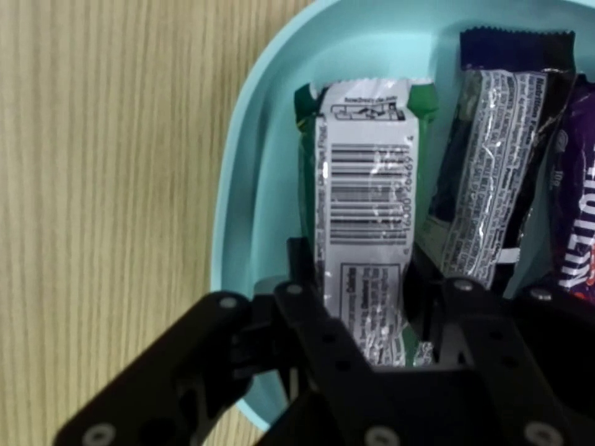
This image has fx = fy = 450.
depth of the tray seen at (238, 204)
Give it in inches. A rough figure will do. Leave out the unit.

6

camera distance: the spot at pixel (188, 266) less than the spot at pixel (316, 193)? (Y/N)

N

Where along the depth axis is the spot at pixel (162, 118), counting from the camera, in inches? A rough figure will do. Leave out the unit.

6

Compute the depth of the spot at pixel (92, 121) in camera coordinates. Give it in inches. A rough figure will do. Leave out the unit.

6

